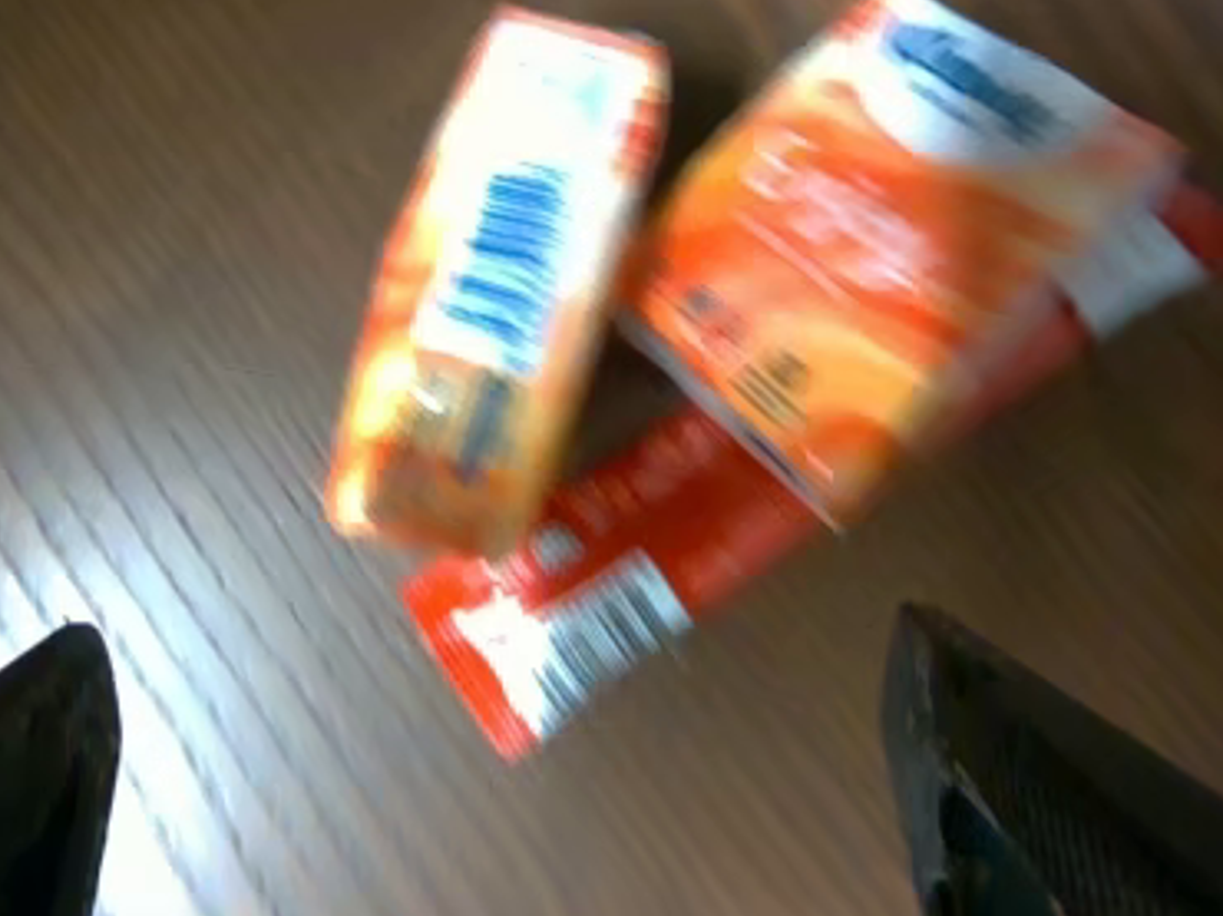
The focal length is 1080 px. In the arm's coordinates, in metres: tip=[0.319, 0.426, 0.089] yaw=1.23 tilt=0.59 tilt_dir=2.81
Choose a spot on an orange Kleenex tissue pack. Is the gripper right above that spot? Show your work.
Orange Kleenex tissue pack: at (890, 206)
Going straight down, the gripper lands at: (485, 610)
Offset right in the picture ≈ 0.060 m
Offset up in the picture ≈ 0.062 m
Picture right, in the arm's axes = (cos(yaw), sin(yaw)) = (cos(1.23), sin(1.23)) = (0.334, 0.942)
Picture up, in the arm's axes = (-sin(yaw), cos(yaw)) = (-0.942, 0.334)
Move = offset right × picture right + offset up × picture up = 0.060 × (0.334, 0.942) + 0.062 × (-0.942, 0.334) = (-0.038, 0.077) m
Target = tip + move = (0.319, 0.426) + (-0.038, 0.077) = (0.281, 0.503) m
Length of the move = √((-0.038)² + 0.077²) = 0.086 m
Lined up (within 0.02 m)? 0.086 ≥ 0.02, so no
